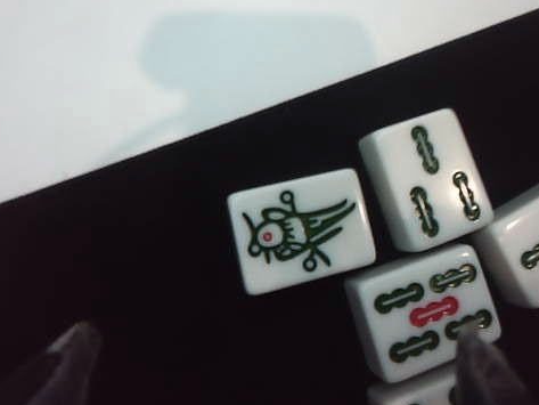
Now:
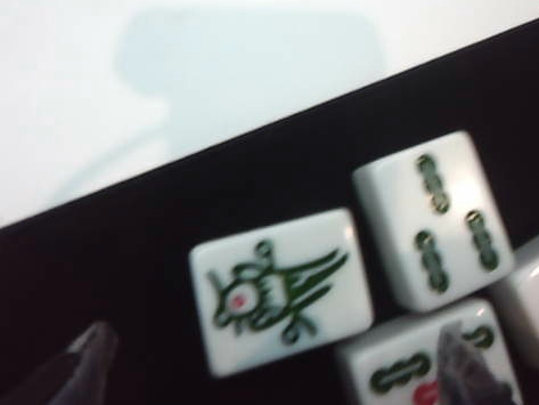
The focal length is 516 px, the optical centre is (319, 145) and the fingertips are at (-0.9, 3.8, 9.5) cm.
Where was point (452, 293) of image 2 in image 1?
[441, 237]
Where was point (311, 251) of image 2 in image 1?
[325, 200]
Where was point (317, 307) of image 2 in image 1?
[331, 244]
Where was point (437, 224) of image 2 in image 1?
[428, 182]
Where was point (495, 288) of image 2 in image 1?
[476, 234]
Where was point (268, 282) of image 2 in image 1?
[291, 223]
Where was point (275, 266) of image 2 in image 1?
[296, 211]
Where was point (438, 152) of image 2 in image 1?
[428, 124]
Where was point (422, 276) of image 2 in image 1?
[416, 223]
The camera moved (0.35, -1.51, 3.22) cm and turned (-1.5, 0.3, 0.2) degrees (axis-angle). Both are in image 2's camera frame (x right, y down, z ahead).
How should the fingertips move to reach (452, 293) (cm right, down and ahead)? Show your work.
Match in image 1: (441, 237)
Lens distortion: small
Without the rotation = (441, 237) rotated by (1.5, -0.3, -0.2) degrees = (438, 223)
Shift in y = 223 − 293 = -70 px
Pixels from centre = 223 − 145 = 78 px
Depth = (focal length × move down − pixels from centre × move ahead) / shift = (516 × (-1.51) − 78 × 3.22) / (-70) = (-779.16 − 251.16) / (-70) = -1030.32 / (-70) = 14.7 cm
Right of the camera = (x − centre x) × depth / focal length = (452 − 319) × 14.7 / 516 = 3.8 cm
Down from the camera = (y − centre y) × depth / focal length = (293 − 145) × 14.7 / 516 = 4.2 cm
Offset = (right, down, depth) − fingertips = (3.8, 4.2, 14.7) − (-0.9, 3.8, 9.5) = (4.7, 0.4, 5.2) cm
Between the fingers? no
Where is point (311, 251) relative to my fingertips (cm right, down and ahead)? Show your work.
Match in image 1: (325, 200)
Lens distortion: small
Without the rotation = (325, 200) rotated by (1.5, -0.3, -0.2) degrees = (322, 186)
Shift in y = 186 − 251 = -65 px
Pixels from centre = 186 − 145 = 41 px
Depth = (focal length × move down − pixels from centre × move ahead) / shift = (516 × (-1.51) − 41 × 3.22) / (-65) = (-779.16 − 132.02) / (-65) = -911.18 / (-65) = 14.0 cm
Right of the camera = (x − centre x) × depth / focal length = (311 − 319) × 14.0 / 516 = -0.2 cm
Down from the camera = (y − centre y) × depth / focal length = (251 − 145) × 14.0 / 516 = 2.9 cm
Offset = (right, down, depth) − fingertips = (-0.2, 2.9, 14.0) − (-0.9, 3.8, 9.5) = (0.7, -0.9, 4.5) cm
Between the fingers? no
